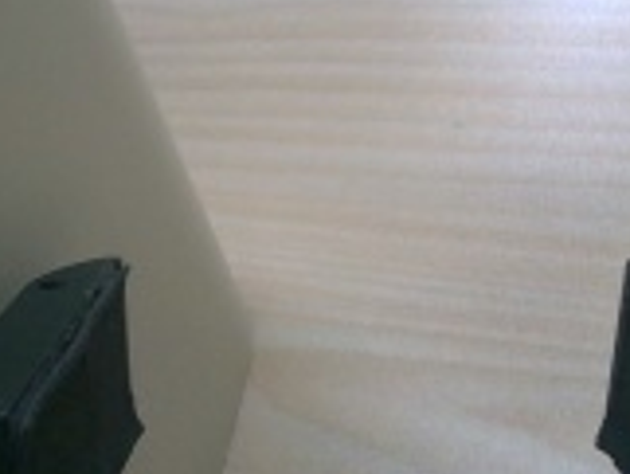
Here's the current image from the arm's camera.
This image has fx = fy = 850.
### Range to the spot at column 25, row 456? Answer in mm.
61

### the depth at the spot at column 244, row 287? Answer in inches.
6.9

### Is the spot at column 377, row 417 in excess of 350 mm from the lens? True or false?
False

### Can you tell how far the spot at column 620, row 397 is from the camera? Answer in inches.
3.9

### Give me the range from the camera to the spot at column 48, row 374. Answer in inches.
2.7

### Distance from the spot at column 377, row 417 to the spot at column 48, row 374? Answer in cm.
9.3

